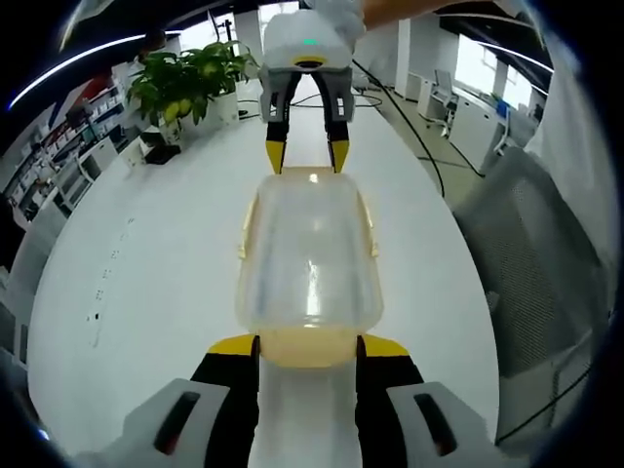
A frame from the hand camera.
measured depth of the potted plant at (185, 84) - 0.337 m
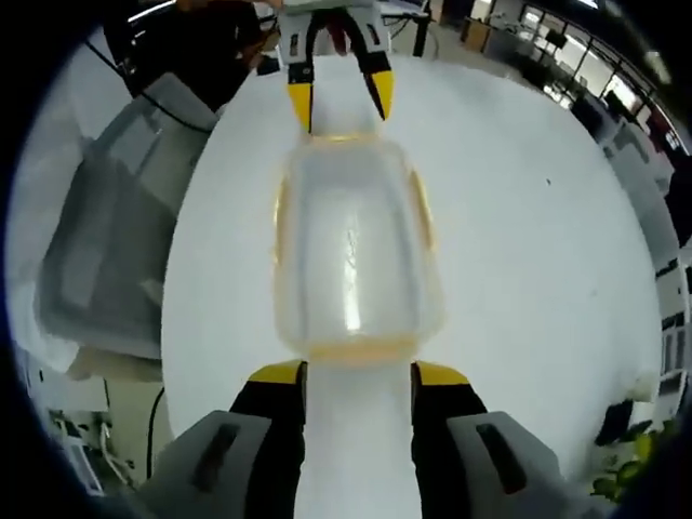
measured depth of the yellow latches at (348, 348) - 0.194 m
